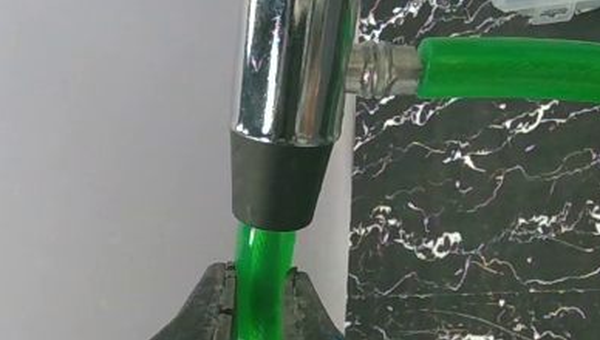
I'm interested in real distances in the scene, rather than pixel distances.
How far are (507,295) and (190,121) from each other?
16.05 inches

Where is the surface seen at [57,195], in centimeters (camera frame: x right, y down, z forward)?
(-25.9, 2.7, 70.1)

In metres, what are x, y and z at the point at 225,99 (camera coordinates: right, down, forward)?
(-0.093, -0.086, 0.826)

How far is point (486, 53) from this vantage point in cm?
13.1

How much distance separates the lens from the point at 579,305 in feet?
1.783

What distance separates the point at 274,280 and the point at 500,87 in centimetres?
5.8

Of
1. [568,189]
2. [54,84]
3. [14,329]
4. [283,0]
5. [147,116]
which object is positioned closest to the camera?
[283,0]

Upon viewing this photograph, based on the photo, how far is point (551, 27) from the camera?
2.053ft

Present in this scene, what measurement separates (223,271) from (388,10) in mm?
777

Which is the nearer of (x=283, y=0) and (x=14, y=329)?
(x=283, y=0)

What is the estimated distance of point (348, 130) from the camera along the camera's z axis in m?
0.906

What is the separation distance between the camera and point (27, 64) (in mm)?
710

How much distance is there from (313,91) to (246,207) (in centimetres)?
2.7

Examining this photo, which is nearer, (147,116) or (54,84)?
(54,84)

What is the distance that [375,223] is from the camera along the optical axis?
31.84 inches

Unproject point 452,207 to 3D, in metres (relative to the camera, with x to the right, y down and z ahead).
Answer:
(0.156, 0.040, 0.696)

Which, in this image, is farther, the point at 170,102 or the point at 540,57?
the point at 170,102

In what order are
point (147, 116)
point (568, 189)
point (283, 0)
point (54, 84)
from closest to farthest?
point (283, 0)
point (568, 189)
point (54, 84)
point (147, 116)

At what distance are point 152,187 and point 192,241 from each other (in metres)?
0.078

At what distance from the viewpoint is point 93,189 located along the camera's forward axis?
0.722 metres

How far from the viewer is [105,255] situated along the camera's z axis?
71.5 centimetres

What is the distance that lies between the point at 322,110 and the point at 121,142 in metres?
0.657

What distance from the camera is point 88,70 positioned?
0.745 meters
